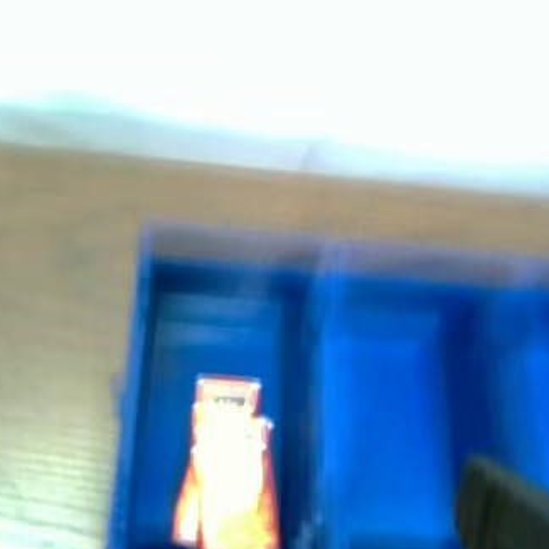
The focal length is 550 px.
gap between jaw tips and the blue three-bin tray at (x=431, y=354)?
29.8cm
